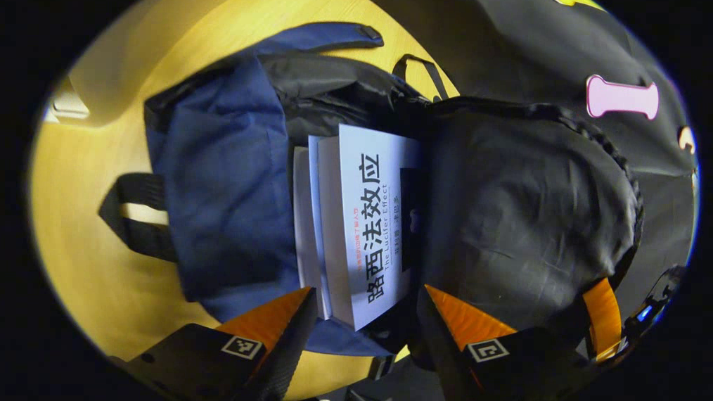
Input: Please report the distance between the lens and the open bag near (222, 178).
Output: 0.131 metres
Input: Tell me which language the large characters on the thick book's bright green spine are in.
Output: The large characters are Chinese, but the thick book's spine is white, not green.
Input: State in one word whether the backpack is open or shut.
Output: Open
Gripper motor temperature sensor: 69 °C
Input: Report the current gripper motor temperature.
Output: The gripper motor temperature is 69 °C.
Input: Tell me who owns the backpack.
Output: Can't tell from the photo.
